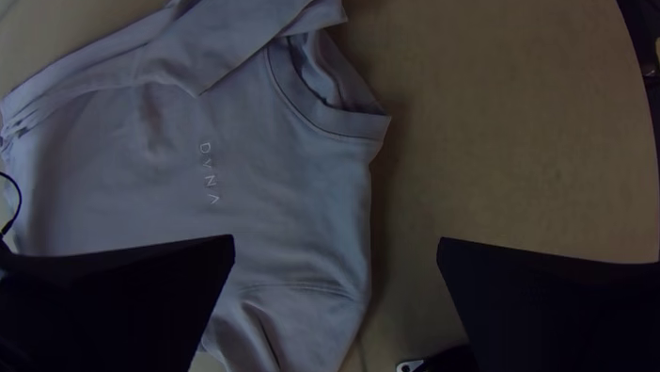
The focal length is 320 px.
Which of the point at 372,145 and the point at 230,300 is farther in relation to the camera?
the point at 230,300

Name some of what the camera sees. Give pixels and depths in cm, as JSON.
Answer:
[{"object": "shirt", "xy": [170, 175], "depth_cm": 28.2}]

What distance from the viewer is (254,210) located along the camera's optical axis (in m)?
0.271

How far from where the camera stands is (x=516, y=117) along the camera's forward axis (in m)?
0.233

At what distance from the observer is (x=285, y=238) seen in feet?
0.879

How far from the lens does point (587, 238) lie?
0.745 feet

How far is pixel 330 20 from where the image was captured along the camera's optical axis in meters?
0.223

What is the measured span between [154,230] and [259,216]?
0.119 m

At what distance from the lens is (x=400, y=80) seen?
0.246 m

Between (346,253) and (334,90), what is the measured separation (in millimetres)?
127

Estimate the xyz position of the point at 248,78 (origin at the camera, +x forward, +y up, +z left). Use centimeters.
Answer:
(26.1, 9.1, 7.0)

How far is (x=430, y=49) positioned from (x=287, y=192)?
16.8cm

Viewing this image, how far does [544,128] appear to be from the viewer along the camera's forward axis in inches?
9.01

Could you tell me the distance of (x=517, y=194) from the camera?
237mm

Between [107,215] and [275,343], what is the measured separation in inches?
8.96

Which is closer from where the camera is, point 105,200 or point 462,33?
point 462,33

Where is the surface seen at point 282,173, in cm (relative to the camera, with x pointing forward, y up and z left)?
(26.5, 1.0, 3.9)
